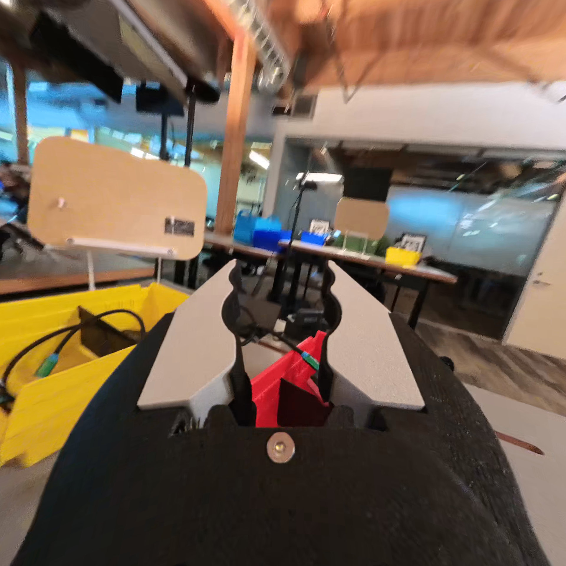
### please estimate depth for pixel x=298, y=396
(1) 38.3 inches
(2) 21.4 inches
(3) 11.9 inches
3

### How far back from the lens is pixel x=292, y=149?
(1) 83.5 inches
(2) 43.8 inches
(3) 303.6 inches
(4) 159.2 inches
4

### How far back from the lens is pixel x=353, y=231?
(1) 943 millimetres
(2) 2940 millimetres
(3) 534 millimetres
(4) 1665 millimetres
4

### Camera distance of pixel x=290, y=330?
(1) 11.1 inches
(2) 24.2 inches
2

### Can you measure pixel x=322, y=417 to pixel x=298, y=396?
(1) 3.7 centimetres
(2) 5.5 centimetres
1

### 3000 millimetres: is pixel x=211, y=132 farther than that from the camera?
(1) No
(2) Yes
2

